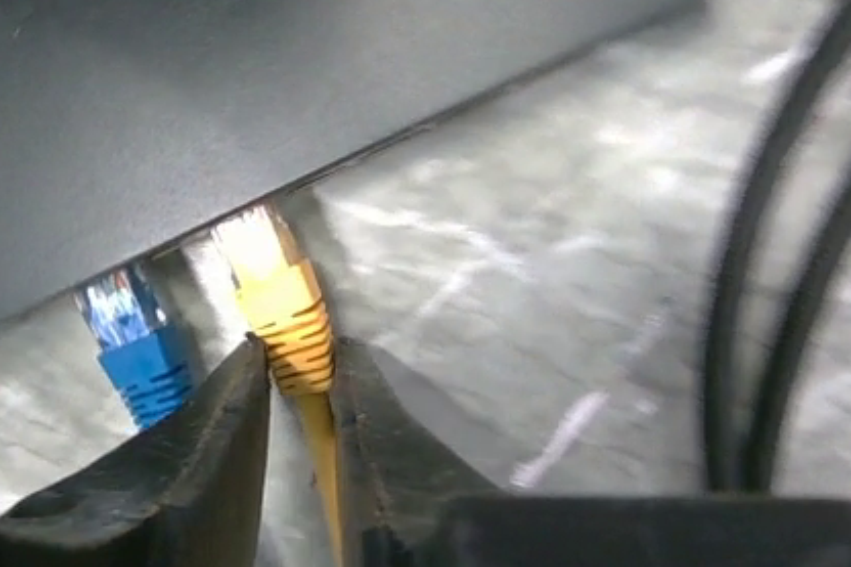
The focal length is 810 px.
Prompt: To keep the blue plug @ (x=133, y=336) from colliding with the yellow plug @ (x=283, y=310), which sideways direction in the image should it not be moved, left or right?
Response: right

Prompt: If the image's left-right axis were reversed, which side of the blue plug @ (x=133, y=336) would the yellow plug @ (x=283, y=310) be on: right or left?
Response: left

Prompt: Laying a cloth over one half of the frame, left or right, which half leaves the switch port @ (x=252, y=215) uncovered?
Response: right

